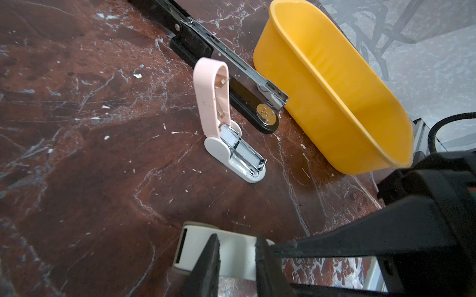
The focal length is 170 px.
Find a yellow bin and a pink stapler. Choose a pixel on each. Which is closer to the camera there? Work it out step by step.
Yellow bin: pixel (342, 105), depth ≈ 17.4 cm
Pink stapler: pixel (225, 145), depth ≈ 14.1 cm
Depths: 14.1 < 17.4
Closer to the camera: pink stapler
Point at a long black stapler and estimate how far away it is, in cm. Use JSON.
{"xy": [252, 103], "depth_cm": 19.9}
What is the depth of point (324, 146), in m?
0.22
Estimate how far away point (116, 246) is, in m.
0.11
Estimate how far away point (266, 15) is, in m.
0.33
